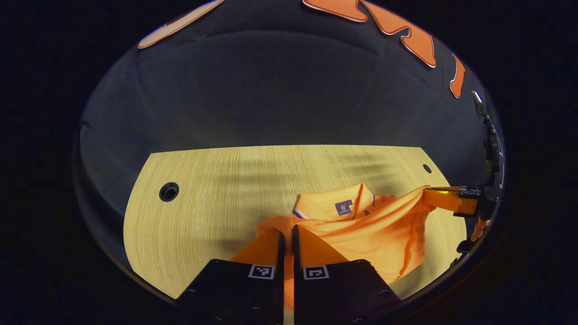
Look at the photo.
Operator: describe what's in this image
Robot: A fisheye wrist-camera view of a light wood-grain table with an orange collared shirt on it, a gripper at the bottom and another gripper at the right holding part of the shirt.
Operator: Estimate depth: point column 354, row 252. Give it in mm. Roughly is fine.
Robot: 196 millimeters
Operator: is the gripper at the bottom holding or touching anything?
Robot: It appears to be touching or pinching the edge of an orange shirt between its fingers.
Operator: Which of point column 341, row 122 or point column 314, row 105 is the shorter distance from the camera?
Robot: Point column 314, row 105
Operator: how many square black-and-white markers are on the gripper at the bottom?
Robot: Two.
